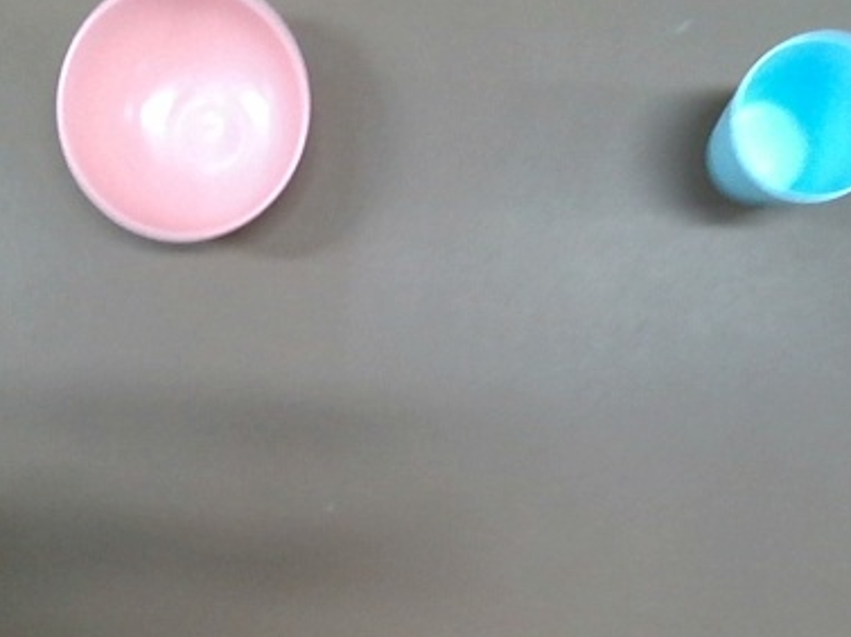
how wide the pink bowl is, in cm? Return JSON.
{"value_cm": 14.0}
